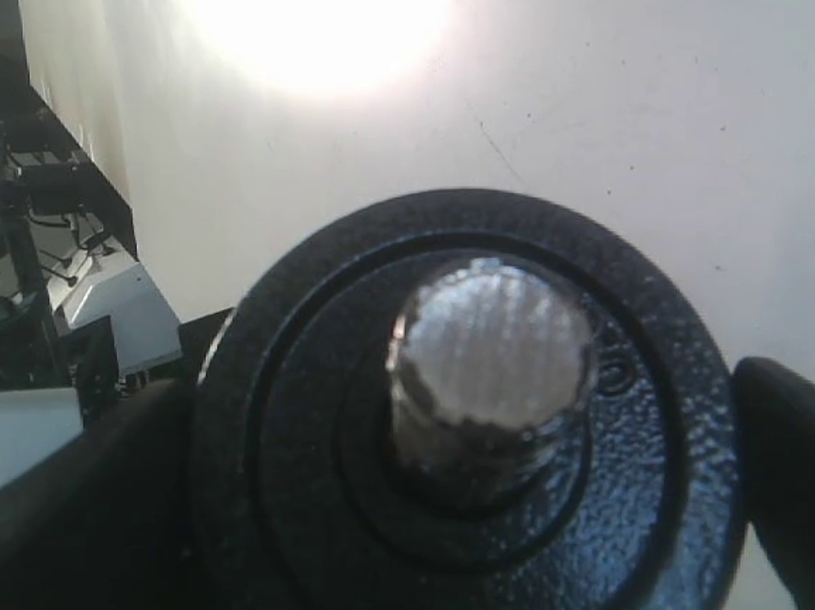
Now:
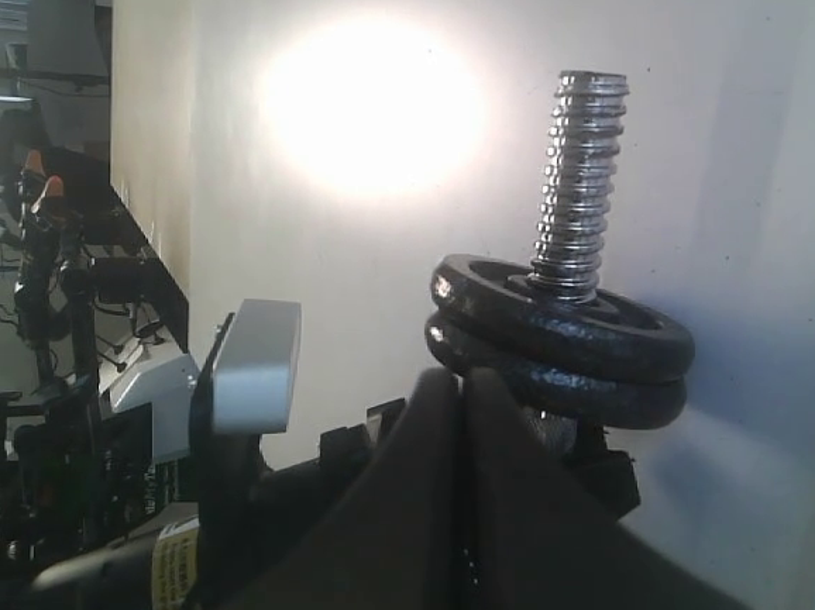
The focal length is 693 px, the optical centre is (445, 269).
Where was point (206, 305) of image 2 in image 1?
[149, 209]
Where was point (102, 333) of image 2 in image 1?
[46, 247]
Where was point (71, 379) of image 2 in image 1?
[17, 299]
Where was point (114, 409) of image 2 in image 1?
[71, 324]
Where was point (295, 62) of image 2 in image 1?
out of view
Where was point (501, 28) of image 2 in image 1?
out of view
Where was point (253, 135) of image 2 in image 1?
[174, 9]
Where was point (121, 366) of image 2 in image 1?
[72, 281]
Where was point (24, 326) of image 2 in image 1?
out of view
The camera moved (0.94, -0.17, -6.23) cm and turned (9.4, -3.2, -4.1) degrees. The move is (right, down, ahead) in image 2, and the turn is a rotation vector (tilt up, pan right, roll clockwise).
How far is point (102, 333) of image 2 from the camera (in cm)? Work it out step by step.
In image 1: (46, 247)
Lens distortion: small
Corrected for the turn = (46, 247) rotated by (-9.4, 3.2, 4.1) degrees = (93, 334)
Parallax in x = 93 - 102 = -9 px, too small to triangulate
Depth by eye ≈ 156.3 cm
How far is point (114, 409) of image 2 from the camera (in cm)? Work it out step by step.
In image 1: (71, 324)
Lens distortion: small
Corrected for the turn = (71, 324) rotated by (-9.4, 3.2, 4.1) degrees = (105, 412)
Parallax in x = 105 - 114 = -9 px, too small to triangulate
Depth by eye ≈ 172.2 cm
